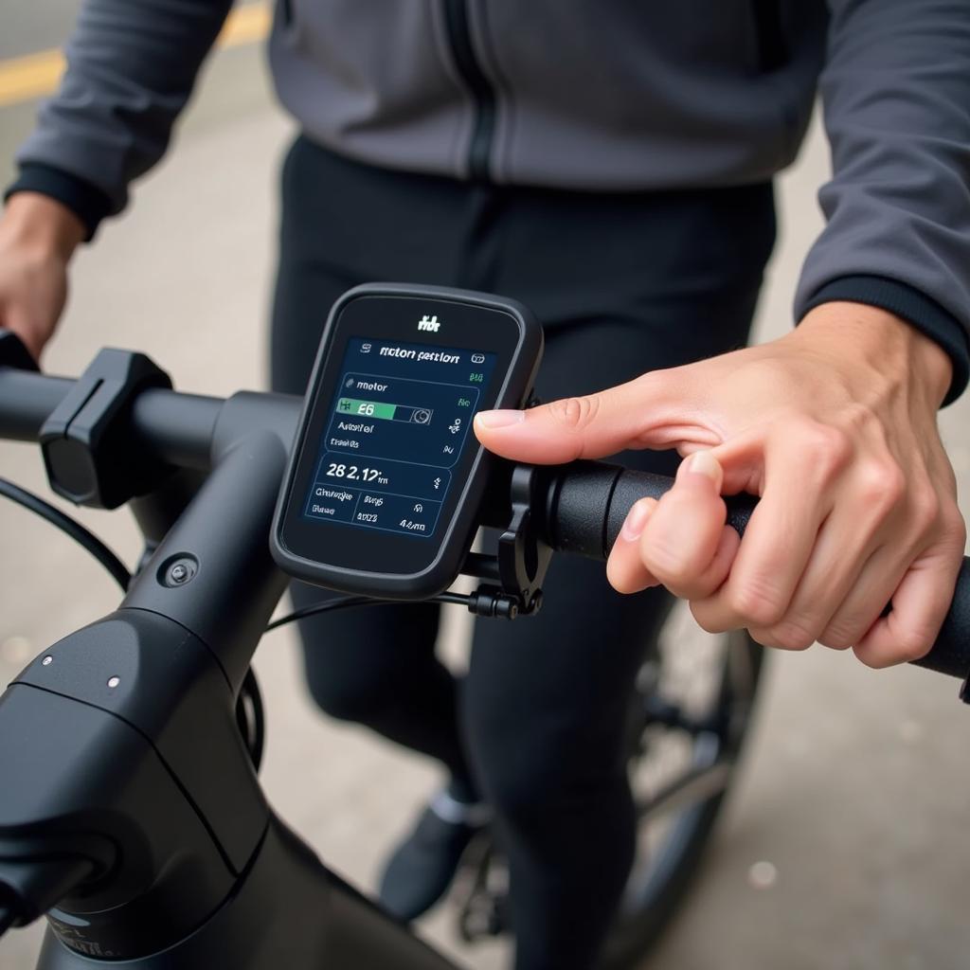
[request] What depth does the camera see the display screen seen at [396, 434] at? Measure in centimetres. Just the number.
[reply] 48.7
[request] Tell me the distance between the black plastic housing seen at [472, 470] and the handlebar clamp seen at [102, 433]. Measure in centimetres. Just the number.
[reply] 14.3
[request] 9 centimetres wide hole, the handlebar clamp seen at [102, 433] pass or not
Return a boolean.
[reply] True
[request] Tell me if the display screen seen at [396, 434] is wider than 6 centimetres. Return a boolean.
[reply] False
